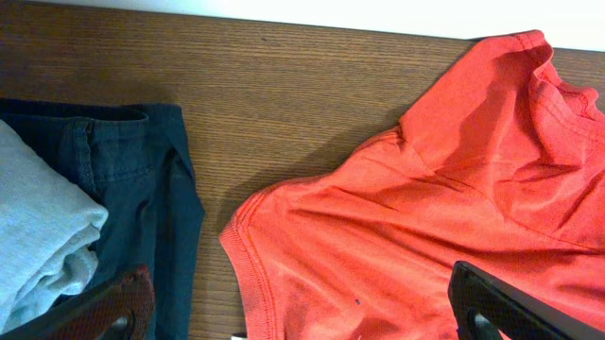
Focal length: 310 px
- If the wrist turned the camera away from the grey garment seen at (53, 218), would it be turning right or left?
- right
- Would turning the camera right reduce the error in centring the navy garment seen at (116, 147)?
- no
- To set a sponge in the opposite half of the image from the part of the navy garment seen at (116, 147), should the robot put it in the left or right half?
- right
